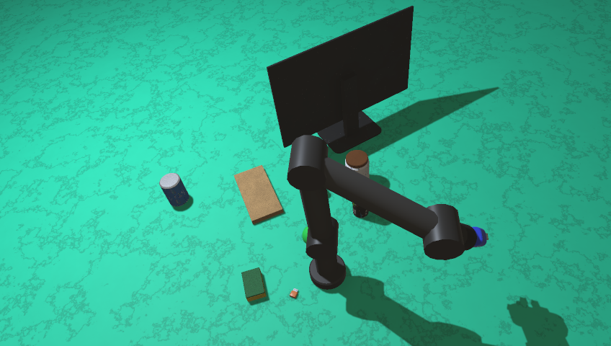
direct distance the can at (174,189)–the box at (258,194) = 1 foot
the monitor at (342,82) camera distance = 5 feet
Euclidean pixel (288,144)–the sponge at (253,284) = 2 feet
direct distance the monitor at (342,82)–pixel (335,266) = 2 feet
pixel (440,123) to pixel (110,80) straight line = 5 feet
